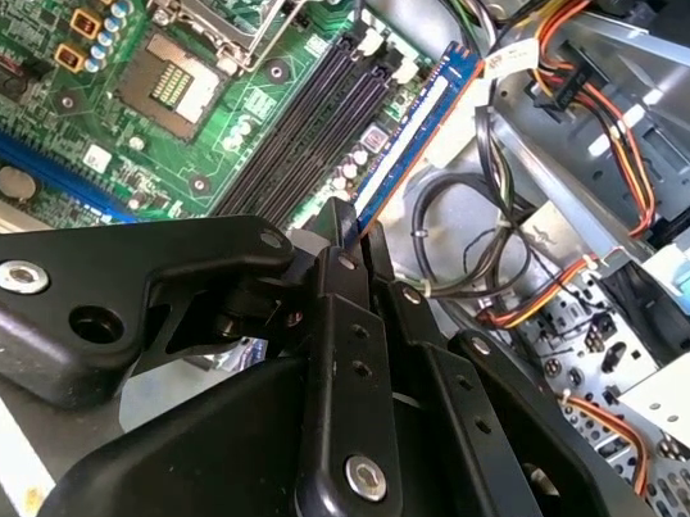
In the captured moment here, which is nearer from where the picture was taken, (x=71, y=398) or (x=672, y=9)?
(x=71, y=398)

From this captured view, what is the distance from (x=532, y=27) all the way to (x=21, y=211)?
0.276 metres

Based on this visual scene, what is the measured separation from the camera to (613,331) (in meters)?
0.294

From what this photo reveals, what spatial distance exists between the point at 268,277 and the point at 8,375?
5.2cm

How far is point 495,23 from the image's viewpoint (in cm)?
22.8

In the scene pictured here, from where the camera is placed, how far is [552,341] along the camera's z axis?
12.70 inches

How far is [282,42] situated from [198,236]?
0.169 m

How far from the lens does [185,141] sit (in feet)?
0.842

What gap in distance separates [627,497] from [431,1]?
0.719 feet

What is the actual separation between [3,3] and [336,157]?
0.169 metres

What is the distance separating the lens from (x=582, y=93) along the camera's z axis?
23.9 centimetres

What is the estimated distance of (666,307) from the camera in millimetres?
261

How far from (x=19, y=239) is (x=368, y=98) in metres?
0.198

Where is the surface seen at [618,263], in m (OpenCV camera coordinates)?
(0.137, 0.002, 0.258)

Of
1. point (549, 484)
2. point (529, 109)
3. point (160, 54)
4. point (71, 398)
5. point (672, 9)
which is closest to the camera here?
point (71, 398)

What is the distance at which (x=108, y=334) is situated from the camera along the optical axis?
7.1cm

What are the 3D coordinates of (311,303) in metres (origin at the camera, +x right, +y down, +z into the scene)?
(-0.007, 0.009, 0.106)

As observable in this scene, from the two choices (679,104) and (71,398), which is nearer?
(71,398)

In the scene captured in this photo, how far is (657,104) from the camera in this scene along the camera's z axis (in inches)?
8.58

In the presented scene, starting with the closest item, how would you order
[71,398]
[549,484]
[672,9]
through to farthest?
[71,398] < [549,484] < [672,9]

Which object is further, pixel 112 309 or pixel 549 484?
pixel 549 484

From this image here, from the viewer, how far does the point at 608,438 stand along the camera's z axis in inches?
10.42

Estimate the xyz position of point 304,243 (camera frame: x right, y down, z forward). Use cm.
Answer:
(-1.0, -0.4, 12.8)
